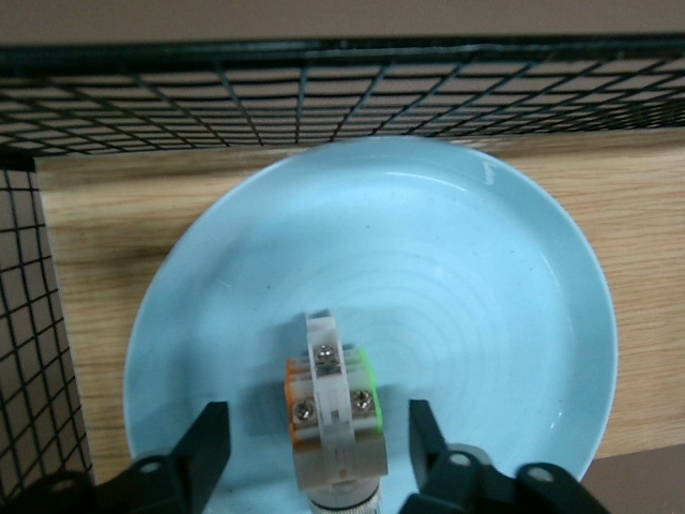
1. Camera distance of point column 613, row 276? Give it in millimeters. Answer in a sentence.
The depth of point column 613, row 276 is 185 mm.
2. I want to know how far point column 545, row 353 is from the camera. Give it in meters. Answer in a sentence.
In this image, the depth of point column 545, row 353 is roughly 0.176 m.
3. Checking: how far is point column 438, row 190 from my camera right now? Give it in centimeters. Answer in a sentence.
In this image, the depth of point column 438, row 190 is roughly 15.6 cm.
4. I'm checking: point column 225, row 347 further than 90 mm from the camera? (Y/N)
Y
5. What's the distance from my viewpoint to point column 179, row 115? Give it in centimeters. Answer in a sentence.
The distance from the camera to point column 179, row 115 is 9.7 cm.
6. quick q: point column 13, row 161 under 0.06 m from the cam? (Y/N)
N
